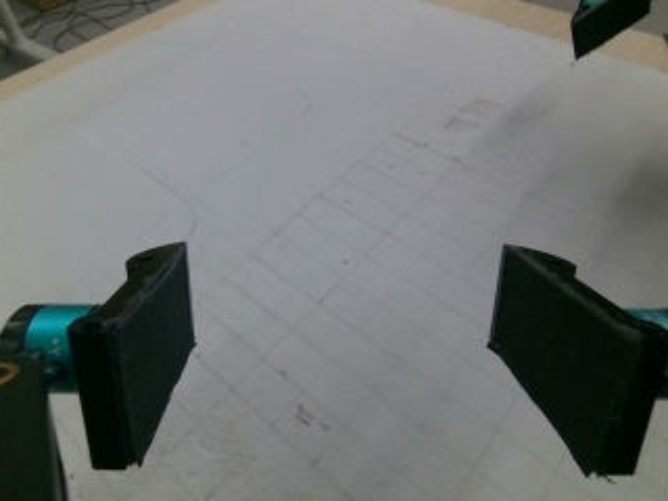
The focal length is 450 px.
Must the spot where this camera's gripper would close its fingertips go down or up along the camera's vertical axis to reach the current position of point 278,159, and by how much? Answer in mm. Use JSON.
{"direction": "up", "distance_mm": 67}

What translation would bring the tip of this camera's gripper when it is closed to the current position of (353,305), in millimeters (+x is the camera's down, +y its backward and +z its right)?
(20, -113, 9)

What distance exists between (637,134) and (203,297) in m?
0.305

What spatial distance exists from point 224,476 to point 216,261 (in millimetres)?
108

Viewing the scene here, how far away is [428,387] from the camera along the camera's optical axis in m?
0.202

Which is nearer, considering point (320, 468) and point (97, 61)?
point (320, 468)

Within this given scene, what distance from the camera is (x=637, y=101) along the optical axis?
0.347 m

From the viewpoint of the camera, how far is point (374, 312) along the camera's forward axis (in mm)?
225

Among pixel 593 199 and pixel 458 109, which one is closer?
pixel 593 199

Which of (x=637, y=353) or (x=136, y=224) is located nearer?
(x=637, y=353)

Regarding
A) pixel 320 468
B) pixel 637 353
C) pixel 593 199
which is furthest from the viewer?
pixel 593 199

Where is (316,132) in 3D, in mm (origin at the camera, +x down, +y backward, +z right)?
(-82, -315, -13)

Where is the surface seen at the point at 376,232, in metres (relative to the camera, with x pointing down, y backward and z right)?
(-0.010, -0.258, 0.023)

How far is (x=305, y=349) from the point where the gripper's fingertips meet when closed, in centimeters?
10.5

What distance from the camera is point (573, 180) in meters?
0.291

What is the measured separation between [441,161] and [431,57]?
134mm

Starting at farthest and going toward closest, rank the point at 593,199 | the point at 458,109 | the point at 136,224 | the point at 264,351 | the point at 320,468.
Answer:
the point at 458,109 → the point at 593,199 → the point at 136,224 → the point at 264,351 → the point at 320,468

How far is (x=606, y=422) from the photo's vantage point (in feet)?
0.241

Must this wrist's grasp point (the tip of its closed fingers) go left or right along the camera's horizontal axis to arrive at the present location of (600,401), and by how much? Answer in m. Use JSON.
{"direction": "right", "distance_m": 0.042}

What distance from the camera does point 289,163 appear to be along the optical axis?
293mm

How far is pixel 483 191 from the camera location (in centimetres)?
28.2

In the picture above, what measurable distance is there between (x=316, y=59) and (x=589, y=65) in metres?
0.220

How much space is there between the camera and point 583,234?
263 mm

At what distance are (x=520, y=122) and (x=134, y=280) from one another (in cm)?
31.3

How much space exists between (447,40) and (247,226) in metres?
0.266

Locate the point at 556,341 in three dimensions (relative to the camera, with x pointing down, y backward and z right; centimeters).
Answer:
(1.7, -8.6, 4.0)

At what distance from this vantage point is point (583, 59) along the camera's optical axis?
385 mm
